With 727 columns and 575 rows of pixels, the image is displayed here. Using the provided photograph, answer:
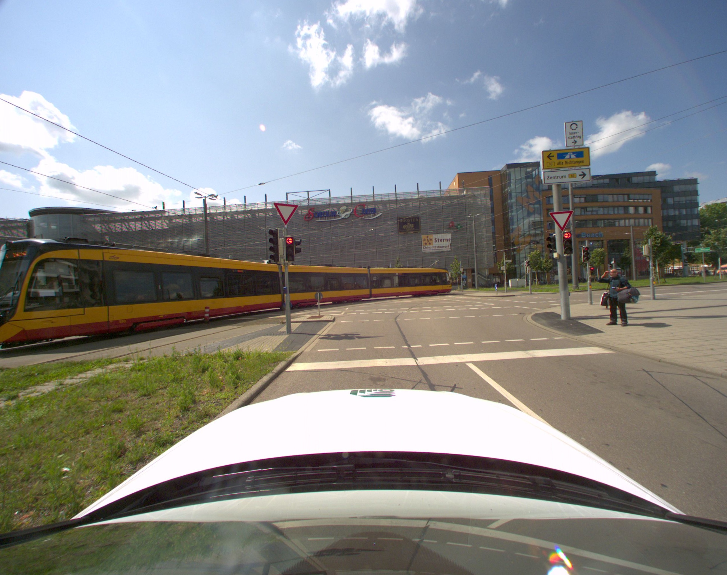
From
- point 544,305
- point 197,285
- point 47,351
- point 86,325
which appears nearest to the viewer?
point 47,351

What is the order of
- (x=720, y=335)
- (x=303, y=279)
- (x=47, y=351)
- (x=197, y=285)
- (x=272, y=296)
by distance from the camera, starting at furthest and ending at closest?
(x=303, y=279) > (x=272, y=296) > (x=197, y=285) > (x=47, y=351) > (x=720, y=335)

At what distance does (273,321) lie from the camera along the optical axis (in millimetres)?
12575

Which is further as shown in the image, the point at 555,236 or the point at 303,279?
the point at 555,236

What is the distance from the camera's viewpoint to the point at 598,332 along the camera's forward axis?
7411 mm

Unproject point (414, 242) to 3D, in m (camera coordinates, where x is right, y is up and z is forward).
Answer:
(10.75, 10.09, 64.34)

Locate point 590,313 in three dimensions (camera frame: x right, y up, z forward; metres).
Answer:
(9.11, -1.10, 11.17)

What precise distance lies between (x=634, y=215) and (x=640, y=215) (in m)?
1.95

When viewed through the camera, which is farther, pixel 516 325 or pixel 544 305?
pixel 544 305

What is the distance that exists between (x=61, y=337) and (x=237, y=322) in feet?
18.8

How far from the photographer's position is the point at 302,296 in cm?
2121

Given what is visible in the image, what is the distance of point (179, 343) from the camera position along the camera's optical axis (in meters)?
8.04

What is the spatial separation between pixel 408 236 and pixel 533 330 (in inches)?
2268

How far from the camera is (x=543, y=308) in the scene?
1452 centimetres

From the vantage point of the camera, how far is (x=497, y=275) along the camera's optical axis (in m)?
69.1

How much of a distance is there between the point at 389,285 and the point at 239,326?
1972cm

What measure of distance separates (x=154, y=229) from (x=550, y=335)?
85.2 meters

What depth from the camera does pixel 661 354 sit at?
17.0 feet

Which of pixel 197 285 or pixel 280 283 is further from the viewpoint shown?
pixel 280 283

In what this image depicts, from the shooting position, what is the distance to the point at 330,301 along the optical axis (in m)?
23.6

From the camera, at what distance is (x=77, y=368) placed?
5314 mm

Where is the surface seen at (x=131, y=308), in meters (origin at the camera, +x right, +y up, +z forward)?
(-8.95, -0.86, 10.27)

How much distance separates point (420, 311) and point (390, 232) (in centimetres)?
5157
